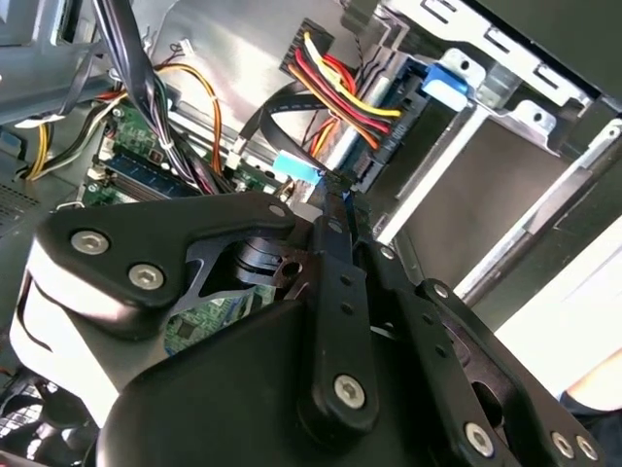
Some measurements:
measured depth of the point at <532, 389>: 8.9 cm.
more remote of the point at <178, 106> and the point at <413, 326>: The point at <178, 106>.
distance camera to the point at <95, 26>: 27.3 cm.
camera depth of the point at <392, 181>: 16.8 cm.
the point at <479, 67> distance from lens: 13.9 cm.
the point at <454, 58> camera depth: 13.8 cm.
